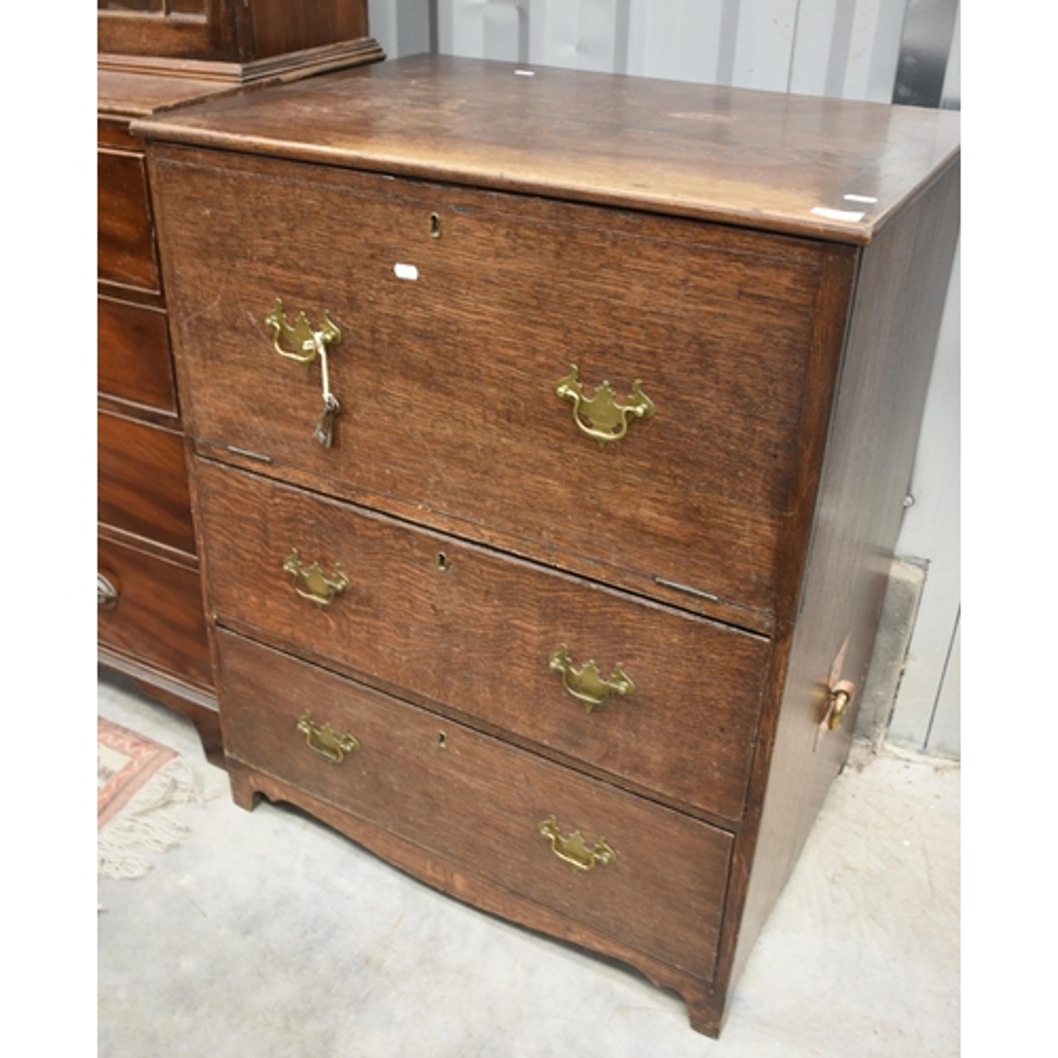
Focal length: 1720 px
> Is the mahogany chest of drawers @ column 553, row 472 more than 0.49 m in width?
Yes.
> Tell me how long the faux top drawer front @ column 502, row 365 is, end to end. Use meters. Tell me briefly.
I'd put the faux top drawer front @ column 502, row 365 at 0.66 m.
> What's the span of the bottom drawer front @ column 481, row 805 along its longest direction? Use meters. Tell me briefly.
About 0.64 m, I think.
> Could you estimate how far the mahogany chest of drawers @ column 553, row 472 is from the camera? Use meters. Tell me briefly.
Approximately 1.75 m.
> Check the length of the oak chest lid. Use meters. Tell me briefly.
Estimated 0.85 m.
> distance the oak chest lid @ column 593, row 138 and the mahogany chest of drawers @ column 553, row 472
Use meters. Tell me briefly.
Looks like 0.35 m.
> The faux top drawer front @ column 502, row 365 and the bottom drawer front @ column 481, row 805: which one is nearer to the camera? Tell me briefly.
I'd say the faux top drawer front.
